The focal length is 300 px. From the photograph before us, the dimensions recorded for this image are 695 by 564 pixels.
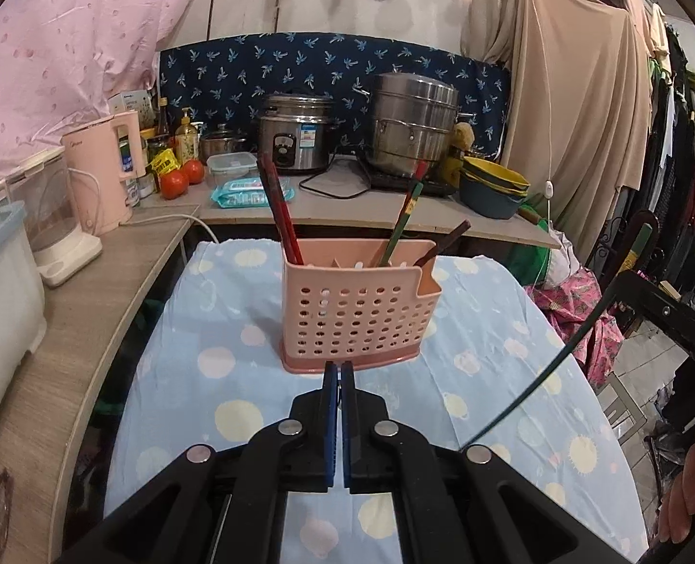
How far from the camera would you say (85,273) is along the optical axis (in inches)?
14.23

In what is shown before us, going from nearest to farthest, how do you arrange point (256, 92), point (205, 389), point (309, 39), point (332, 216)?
point (205, 389) < point (332, 216) < point (309, 39) < point (256, 92)

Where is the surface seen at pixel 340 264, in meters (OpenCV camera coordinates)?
(-0.007, -0.020, 0.342)

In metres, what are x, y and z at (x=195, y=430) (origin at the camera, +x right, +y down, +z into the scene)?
(-0.160, 0.157, 0.256)

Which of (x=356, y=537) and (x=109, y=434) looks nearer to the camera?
(x=356, y=537)

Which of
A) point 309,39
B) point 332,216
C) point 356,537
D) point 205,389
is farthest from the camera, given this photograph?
point 309,39

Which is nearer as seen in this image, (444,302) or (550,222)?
(444,302)

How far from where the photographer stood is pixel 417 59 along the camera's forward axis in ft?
2.955

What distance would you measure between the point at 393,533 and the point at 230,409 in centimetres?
21.6

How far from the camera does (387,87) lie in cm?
72.0

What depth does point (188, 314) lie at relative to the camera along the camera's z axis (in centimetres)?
38.4

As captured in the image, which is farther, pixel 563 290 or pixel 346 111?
pixel 346 111

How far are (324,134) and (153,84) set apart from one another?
783 mm

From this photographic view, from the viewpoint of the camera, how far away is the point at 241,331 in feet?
1.232

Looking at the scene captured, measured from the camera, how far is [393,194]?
0.849m

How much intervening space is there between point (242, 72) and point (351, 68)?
0.417 meters

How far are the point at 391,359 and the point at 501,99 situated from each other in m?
1.210

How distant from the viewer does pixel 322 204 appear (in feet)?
2.373

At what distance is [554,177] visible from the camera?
1.088 meters

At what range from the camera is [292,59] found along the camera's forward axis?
863mm

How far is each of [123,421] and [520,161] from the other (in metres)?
1.457

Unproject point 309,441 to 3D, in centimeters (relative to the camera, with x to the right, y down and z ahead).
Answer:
(-1.1, 4.5, 7.4)

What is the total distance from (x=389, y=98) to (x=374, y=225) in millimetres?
402
